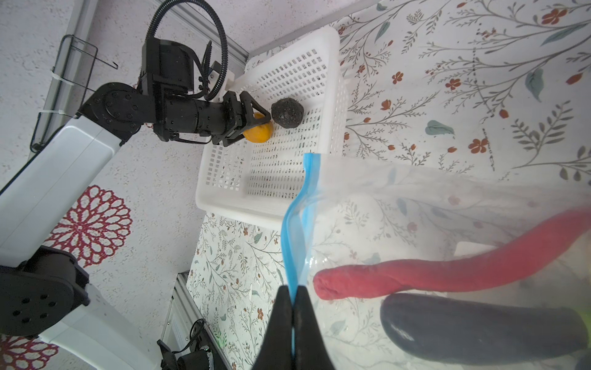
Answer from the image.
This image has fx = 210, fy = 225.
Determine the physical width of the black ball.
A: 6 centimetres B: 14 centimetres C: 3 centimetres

A

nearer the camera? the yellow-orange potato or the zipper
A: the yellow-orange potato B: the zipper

B

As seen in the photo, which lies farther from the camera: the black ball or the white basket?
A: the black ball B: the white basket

A

